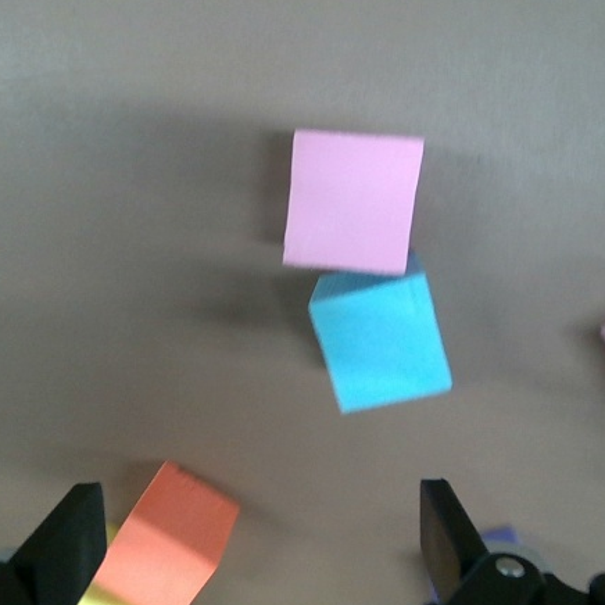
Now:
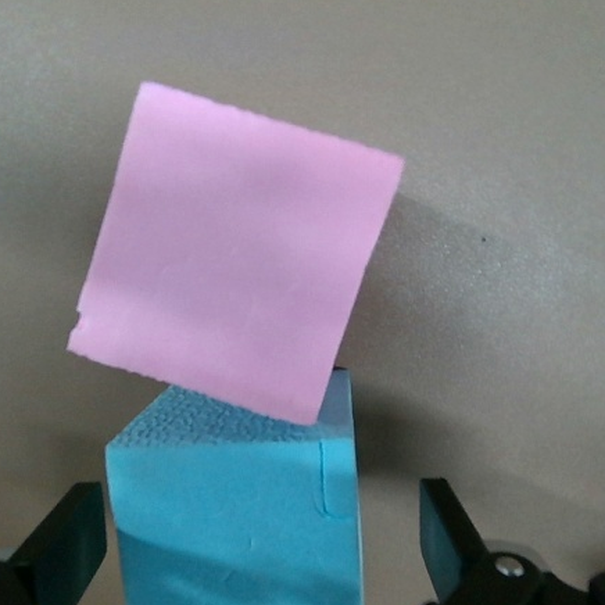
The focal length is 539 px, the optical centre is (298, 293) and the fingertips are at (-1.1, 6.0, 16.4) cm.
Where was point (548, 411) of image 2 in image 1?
[534, 249]
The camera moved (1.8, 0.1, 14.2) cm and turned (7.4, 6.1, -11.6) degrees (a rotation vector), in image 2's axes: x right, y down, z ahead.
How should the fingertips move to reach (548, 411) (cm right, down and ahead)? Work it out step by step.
In image 1: (534, 249)
Lens distortion: small
Without the rotation = (534, 249) rotated by (-7.4, -6.1, 11.6) degrees = (466, 360)
Shift in x = 466 - 548 = -82 px
Pixels from centre = 466 - 298 = 168 px
Depth = (focal length · move right - pixels from centre · move ahead) / shift = (539 · 1.8 - 168 · 14.2) / (-82) = (970.2 - 2385.6) / (-82) = -1415.4 / (-82) = 17.3 cm
Right of the camera = (x - centre x) · depth / focal length = (548 - 298) · 17.3 / 539 = 8.0 cm
Down from the camera = (y - centre y) · depth / focal length = (411 - 293) · 17.3 / 539 = 3.8 cm
Offset = (right, down, depth) - fingertips = (8.0, 3.8, 17.3) - (-1.1, 6.0, 16.4) = (9.1, -2.2, 0.9) cm
Between the fingers? no
